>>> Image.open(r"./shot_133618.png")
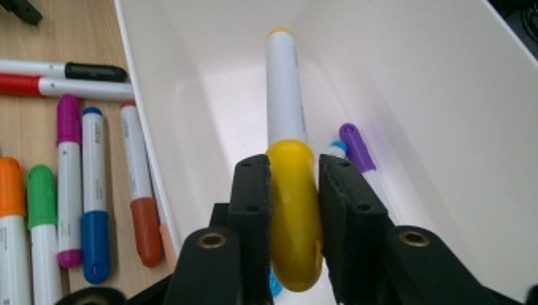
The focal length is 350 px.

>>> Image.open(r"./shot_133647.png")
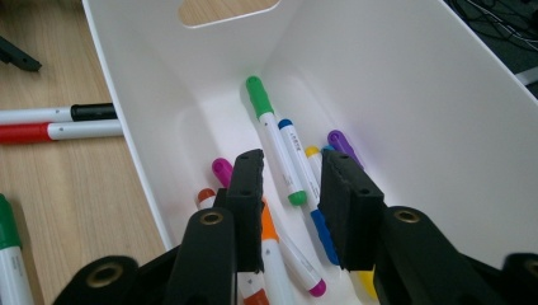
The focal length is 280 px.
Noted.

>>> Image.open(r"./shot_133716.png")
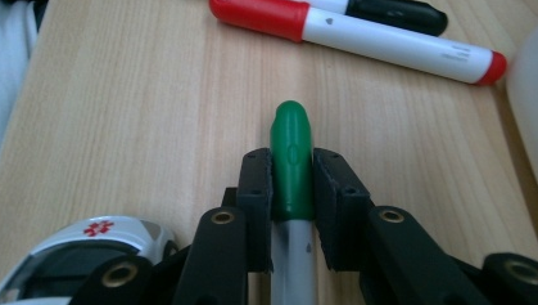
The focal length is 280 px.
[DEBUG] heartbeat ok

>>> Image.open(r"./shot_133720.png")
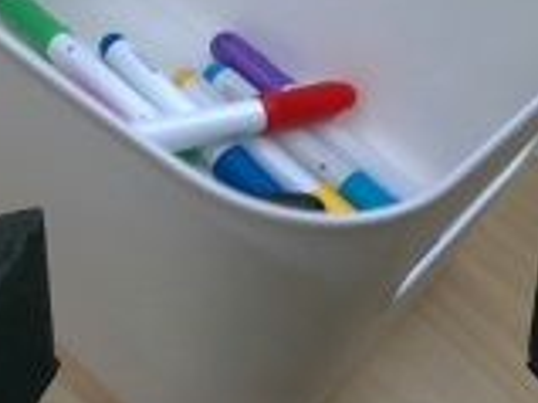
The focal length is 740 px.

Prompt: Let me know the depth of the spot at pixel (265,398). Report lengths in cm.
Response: 19.5 centimetres.

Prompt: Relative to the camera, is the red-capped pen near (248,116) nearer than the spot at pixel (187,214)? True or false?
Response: False

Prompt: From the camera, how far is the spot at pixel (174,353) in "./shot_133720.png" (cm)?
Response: Looks like 18.7 centimetres.

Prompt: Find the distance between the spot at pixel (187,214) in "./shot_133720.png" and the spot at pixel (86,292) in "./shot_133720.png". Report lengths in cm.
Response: My estimate is 7.4 centimetres.

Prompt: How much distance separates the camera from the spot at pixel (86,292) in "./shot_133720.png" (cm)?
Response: I'd estimate 20.1 centimetres.

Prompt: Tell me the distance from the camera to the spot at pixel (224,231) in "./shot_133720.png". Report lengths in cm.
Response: Its depth is about 13.9 centimetres.

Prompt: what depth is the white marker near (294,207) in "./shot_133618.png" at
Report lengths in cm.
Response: Maybe 9.3 centimetres.

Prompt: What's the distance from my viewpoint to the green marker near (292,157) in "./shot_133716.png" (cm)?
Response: 9.0 centimetres.

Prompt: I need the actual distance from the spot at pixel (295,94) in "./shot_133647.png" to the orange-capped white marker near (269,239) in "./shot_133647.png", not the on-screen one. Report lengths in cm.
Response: Approximately 15.1 centimetres.

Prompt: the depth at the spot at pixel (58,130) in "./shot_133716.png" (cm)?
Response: The camera is 11.9 centimetres from the spot at pixel (58,130) in "./shot_133716.png".

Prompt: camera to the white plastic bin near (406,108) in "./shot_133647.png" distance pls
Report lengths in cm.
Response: 20.8 centimetres, roughly.

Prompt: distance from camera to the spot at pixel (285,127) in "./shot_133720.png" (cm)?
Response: The camera is 32.7 centimetres from the spot at pixel (285,127) in "./shot_133720.png".

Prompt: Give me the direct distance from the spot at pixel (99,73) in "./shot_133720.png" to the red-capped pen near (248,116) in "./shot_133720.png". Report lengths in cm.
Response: About 7.2 centimetres, straight-line.

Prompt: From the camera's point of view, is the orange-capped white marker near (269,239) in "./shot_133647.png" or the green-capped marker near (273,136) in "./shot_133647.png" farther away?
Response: The green-capped marker sits farther back.

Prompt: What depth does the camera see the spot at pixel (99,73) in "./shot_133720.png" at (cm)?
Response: Depth: 32.8 centimetres.

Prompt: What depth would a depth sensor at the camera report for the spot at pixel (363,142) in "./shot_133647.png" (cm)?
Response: Estimated at 26.4 centimetres.

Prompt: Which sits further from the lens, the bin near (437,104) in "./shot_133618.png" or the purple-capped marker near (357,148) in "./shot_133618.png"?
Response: The purple-capped marker.

